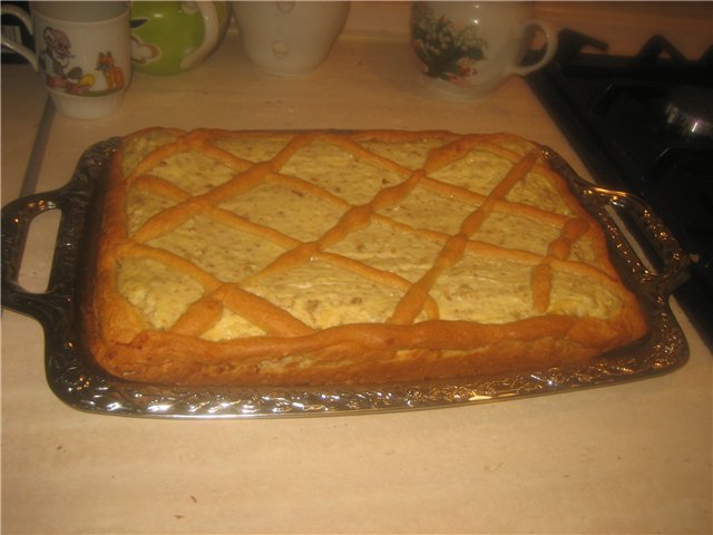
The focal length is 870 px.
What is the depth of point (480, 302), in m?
0.608
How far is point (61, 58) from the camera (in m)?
0.713
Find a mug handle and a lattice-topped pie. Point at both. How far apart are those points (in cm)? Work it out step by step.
Mug handle: at (547, 50), depth ≈ 81.9 cm
Lattice-topped pie: at (347, 262), depth ≈ 61.4 cm
Difference in the image plane ≈ 27.4 cm
Depth difference = 81.9 − 61.4 = 20.5 cm
Total distance = √(difference in the image plane² + depth difference²) = √(27.4² + 20.5²) = 34.2 cm
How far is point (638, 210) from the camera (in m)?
0.716
